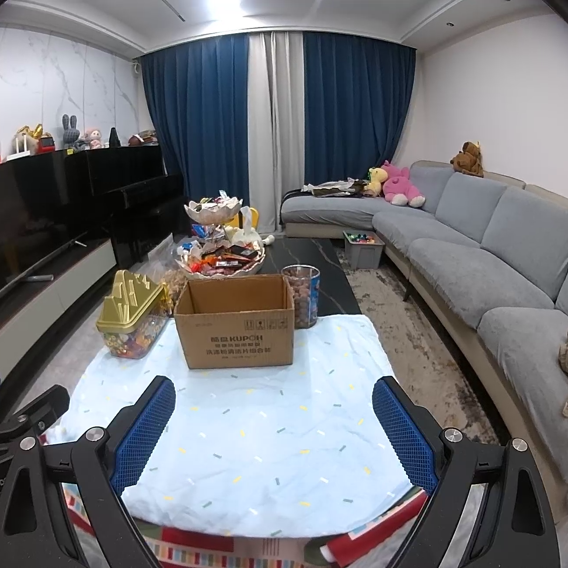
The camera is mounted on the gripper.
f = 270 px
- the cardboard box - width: 22.7 cm
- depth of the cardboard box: 50.4 cm
